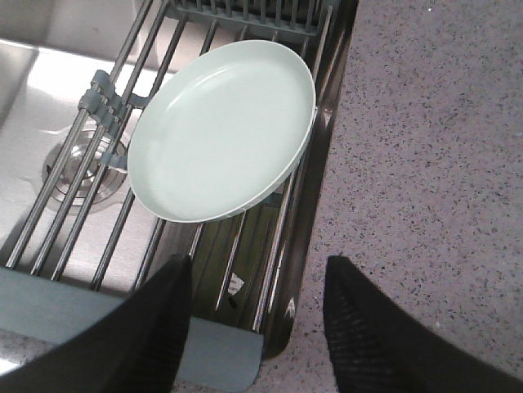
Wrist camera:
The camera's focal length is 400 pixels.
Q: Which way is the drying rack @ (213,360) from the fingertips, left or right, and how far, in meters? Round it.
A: Left by 0.03 meters.
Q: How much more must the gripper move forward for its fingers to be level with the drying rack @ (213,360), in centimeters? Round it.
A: 8 centimeters.
